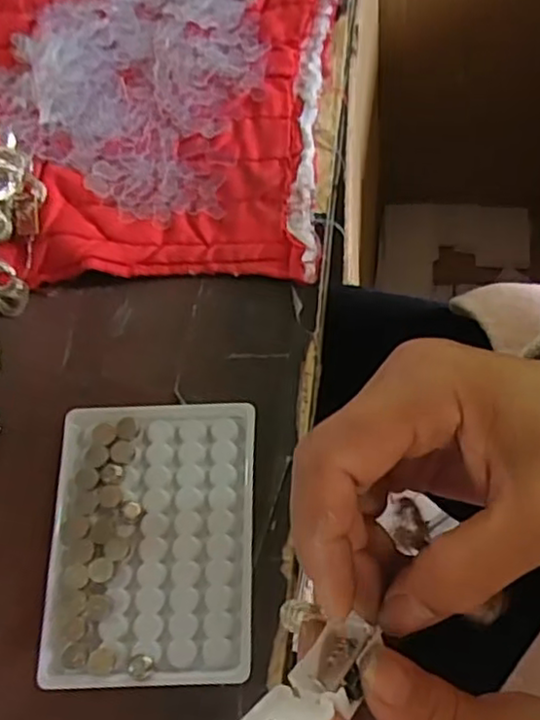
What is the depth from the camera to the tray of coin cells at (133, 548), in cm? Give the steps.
Edge pixels: (145, 406), (145, 687)
Actual span across the view ≈ 13.2 cm
Span in the image = 687 − 406 = 281 px
Focal length ≈ 670 px
Depth = focal length × actual span ÷ span in the image = 670 × 13.2 ÷ 281 = 31.5 cm
